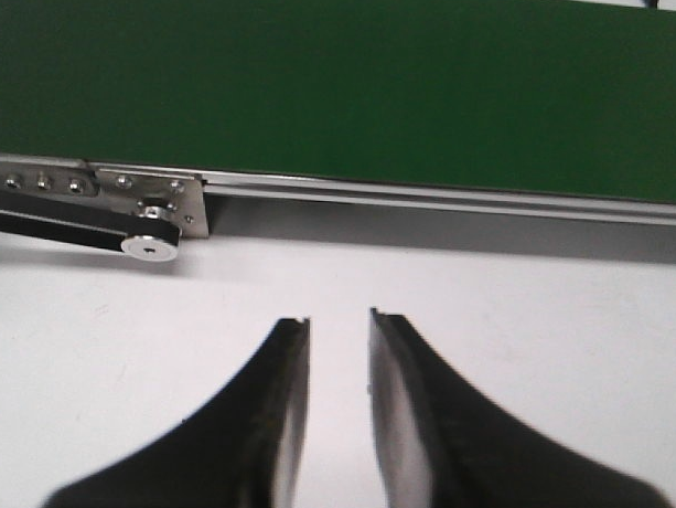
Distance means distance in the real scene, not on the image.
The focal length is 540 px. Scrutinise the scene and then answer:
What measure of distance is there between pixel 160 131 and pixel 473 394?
0.226 metres

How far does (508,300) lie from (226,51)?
217mm

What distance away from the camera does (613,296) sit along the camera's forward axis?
335 mm

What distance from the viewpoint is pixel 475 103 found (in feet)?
0.970

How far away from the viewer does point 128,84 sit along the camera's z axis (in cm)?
27.6

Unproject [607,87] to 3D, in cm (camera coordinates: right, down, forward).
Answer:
(15.6, -9.6, 31.1)

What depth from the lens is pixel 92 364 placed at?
0.285m

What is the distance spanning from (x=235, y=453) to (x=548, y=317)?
0.291m

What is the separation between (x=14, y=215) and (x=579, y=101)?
0.999 feet

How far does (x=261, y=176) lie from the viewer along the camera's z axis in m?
0.264

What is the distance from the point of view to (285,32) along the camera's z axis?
0.302m

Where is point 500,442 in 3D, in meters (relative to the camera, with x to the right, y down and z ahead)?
(0.021, 0.024, 0.072)

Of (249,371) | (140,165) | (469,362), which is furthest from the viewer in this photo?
(469,362)

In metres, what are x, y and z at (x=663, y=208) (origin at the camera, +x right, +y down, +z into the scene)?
(0.171, -0.024, 0.286)

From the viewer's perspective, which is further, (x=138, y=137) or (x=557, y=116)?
(x=557, y=116)

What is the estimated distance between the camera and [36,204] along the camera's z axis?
255 mm

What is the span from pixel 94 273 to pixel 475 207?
21.3cm

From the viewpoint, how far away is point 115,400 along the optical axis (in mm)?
279

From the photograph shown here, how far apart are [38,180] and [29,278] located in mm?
69

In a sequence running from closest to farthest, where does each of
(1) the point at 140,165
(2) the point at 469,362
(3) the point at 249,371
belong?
(3) the point at 249,371 → (1) the point at 140,165 → (2) the point at 469,362

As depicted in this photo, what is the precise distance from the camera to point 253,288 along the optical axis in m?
0.312

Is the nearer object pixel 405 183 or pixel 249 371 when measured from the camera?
pixel 249 371

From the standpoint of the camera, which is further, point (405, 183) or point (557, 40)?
point (557, 40)
